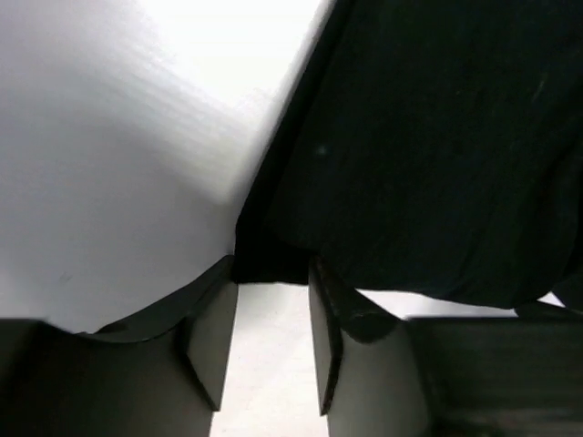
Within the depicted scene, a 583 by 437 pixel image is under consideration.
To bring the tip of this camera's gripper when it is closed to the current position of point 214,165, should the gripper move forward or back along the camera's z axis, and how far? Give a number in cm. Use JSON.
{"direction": "back", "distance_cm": 2.8}

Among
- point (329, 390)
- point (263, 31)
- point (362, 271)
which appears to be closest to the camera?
point (329, 390)

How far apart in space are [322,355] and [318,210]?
0.064 meters

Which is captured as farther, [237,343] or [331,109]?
[237,343]

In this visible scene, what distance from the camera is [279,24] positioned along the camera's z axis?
10.4cm

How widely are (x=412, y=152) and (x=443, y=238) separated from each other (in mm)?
53

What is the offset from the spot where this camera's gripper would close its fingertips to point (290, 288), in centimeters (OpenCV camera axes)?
(0.8, 1.6, 2.6)

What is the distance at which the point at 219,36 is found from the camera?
100mm

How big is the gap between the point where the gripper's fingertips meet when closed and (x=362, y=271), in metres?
0.047

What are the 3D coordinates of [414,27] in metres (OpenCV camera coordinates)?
(0.043, -0.064, 0.117)

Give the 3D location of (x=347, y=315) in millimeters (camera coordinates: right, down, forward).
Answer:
(15, 22, 83)

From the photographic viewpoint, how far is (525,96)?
0.498ft

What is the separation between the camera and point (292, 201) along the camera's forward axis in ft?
0.452

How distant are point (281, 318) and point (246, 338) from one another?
2.0 centimetres

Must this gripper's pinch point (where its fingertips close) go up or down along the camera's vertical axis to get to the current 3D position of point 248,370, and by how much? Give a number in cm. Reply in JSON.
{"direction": "down", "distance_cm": 6.7}

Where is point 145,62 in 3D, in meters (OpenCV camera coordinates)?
(-0.038, -0.043, 0.096)

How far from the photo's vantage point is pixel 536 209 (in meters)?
0.193

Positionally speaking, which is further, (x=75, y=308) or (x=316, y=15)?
(x=75, y=308)

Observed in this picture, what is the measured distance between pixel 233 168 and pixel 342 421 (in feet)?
0.276

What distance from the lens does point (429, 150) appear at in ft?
0.492

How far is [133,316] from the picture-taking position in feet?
0.273

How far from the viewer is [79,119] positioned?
0.318 feet

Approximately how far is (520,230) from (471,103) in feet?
0.304

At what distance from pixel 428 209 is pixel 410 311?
0.084 meters

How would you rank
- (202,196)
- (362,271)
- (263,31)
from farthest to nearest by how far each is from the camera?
(362,271) > (202,196) > (263,31)

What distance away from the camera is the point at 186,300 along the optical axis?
0.306ft

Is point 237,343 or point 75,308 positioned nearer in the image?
point 75,308
